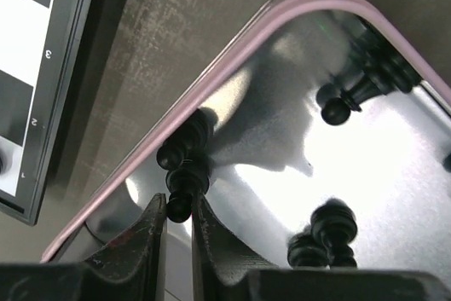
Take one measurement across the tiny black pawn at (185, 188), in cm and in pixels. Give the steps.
True span ~ 2.0 cm
Opposite edges: (167, 188), (208, 188)
Span in the image = 208 - 167 = 41 px
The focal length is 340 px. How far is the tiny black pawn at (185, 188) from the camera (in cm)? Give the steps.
Depth = focal length * true span / span in the image = 340 * 2.0 / 41 = 16.6 cm
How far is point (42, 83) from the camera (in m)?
0.145
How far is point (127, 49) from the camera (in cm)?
15.0
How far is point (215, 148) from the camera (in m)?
0.161
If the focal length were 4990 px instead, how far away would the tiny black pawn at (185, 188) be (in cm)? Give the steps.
Depth = focal length * true span / span in the image = 4990 * 2.0 / 41 = 243.4 cm
